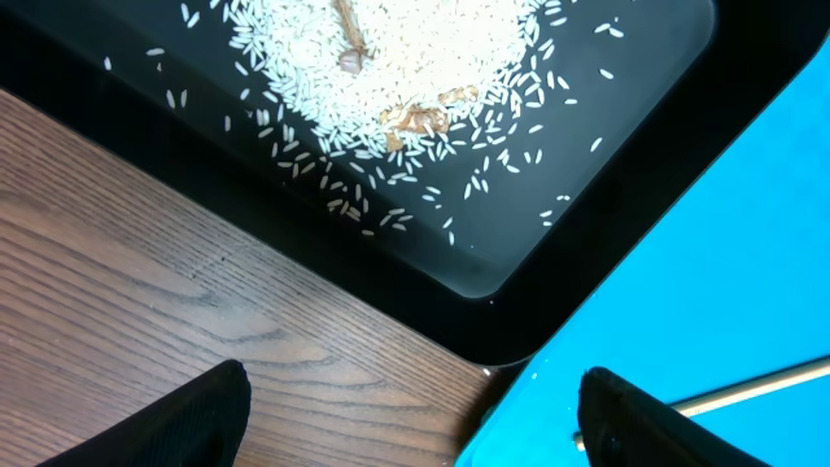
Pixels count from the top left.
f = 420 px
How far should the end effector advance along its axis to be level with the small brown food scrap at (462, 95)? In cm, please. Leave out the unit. 11.2
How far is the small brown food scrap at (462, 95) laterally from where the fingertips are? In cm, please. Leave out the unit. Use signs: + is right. 1.9
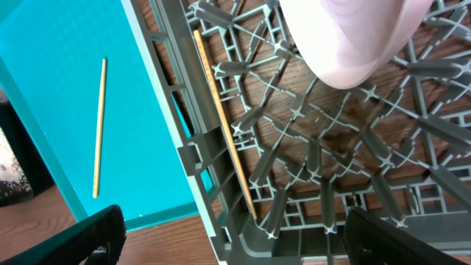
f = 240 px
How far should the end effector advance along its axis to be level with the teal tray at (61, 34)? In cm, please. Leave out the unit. 31.1
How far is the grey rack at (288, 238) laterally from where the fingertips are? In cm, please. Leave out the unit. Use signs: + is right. 6.7
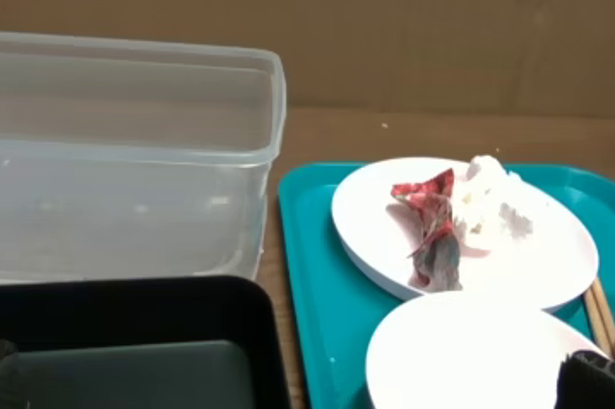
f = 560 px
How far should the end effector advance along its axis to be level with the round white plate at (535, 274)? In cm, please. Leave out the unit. 24.5
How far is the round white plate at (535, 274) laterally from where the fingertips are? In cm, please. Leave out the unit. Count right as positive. 16.6
